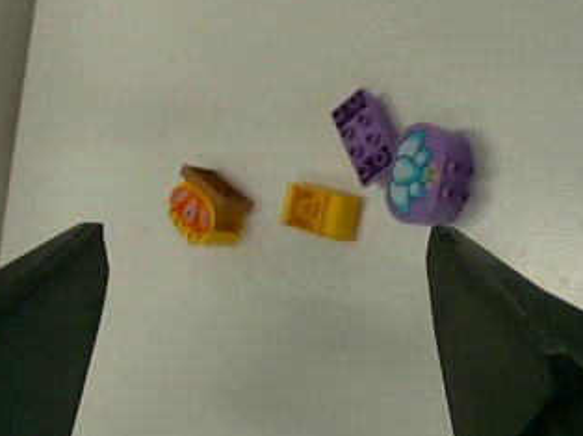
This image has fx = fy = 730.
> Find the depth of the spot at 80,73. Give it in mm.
approx. 796 mm
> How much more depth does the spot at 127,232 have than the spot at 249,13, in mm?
approx. 92 mm
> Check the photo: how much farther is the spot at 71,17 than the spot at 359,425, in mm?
approx. 327 mm
